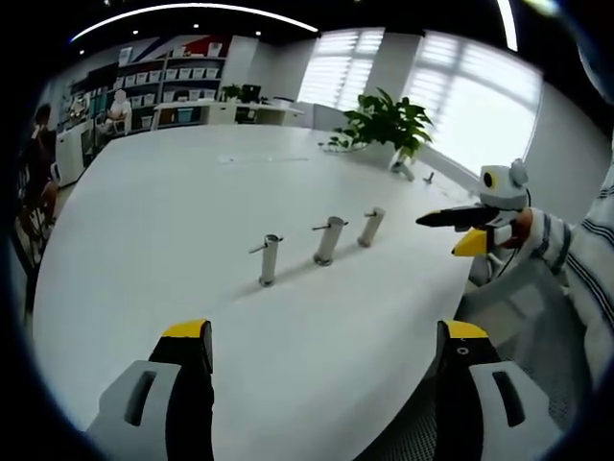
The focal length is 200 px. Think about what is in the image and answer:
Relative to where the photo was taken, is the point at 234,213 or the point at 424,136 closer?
the point at 234,213

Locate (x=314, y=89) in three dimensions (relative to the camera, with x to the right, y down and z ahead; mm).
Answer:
(-138, -2879, 3286)

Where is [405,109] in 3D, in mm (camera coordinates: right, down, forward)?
(374, -558, 726)

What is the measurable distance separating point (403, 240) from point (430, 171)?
1341 millimetres

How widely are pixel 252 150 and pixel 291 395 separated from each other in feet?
2.091

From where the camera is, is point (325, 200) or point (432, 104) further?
point (432, 104)

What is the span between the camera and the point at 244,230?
277 millimetres

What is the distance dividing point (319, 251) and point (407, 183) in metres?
0.660

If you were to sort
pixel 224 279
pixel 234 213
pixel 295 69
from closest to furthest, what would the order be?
pixel 224 279 → pixel 234 213 → pixel 295 69

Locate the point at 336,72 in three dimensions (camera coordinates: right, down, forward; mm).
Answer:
(273, -2947, 2816)

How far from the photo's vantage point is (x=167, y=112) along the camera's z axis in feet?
9.636

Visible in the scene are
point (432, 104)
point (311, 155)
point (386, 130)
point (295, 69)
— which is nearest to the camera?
point (311, 155)

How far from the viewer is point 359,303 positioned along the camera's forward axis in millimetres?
233

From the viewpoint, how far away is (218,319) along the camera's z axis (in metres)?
0.166

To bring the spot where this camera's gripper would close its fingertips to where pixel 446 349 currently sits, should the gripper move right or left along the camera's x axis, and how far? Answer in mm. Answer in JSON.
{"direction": "right", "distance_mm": 58}

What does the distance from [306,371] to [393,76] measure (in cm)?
316.5

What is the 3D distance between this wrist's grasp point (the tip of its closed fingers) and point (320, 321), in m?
0.090

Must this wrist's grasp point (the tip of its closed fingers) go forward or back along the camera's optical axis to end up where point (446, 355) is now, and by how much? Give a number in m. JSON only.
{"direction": "back", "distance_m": 0.044}

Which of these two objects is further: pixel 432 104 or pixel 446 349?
pixel 432 104

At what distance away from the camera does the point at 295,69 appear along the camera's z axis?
11.533 ft

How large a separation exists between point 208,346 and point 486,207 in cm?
35.7

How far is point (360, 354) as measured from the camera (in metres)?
0.178

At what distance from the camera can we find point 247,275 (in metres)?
0.220

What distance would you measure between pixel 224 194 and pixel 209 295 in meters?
0.216

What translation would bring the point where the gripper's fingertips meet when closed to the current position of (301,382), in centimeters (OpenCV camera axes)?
(-2.0, 6.8, 2.7)

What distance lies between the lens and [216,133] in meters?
0.692

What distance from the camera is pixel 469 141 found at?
170.7 cm
